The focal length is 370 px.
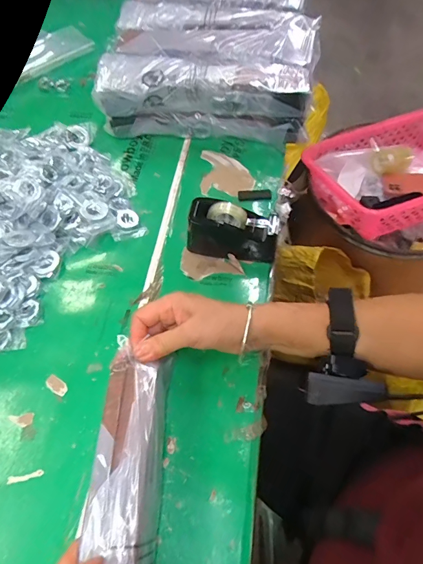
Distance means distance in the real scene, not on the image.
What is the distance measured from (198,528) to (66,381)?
20.2cm

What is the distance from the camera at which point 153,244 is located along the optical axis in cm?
50.2

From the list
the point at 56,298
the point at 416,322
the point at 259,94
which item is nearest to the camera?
the point at 416,322

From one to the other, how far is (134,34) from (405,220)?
0.55m

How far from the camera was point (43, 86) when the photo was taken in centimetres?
65.8

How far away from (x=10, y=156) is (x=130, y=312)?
31.0 centimetres

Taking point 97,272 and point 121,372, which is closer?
point 121,372

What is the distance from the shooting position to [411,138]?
2.637 ft

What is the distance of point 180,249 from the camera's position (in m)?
0.50

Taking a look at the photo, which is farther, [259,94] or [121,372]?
[259,94]

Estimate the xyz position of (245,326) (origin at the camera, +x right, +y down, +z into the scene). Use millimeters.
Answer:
(34, 44, 372)

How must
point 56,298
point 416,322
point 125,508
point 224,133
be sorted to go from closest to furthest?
1. point 125,508
2. point 416,322
3. point 56,298
4. point 224,133

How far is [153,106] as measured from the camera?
1.785ft

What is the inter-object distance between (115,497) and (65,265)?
11.51 inches

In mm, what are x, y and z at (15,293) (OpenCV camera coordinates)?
(-236, 14, 450)

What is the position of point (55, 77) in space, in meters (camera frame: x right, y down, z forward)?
(-0.286, -0.374, 0.682)

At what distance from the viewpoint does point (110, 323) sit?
45.1 cm

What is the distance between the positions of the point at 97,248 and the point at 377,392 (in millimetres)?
366

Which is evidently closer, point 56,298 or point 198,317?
point 198,317

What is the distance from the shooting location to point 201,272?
1.582ft

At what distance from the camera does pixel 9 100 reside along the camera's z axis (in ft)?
2.15

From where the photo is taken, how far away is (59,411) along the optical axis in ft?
1.31

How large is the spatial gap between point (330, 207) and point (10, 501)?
2.299 feet
